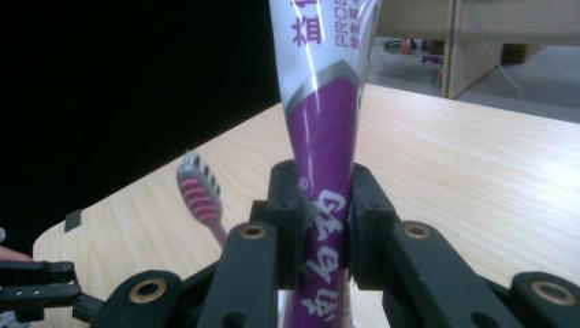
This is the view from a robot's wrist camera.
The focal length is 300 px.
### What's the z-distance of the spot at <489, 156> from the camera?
34.6 centimetres

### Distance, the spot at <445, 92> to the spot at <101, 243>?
172.2 centimetres

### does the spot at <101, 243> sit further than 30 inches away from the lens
no

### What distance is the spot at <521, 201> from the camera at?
28.6 centimetres

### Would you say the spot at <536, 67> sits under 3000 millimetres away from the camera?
yes

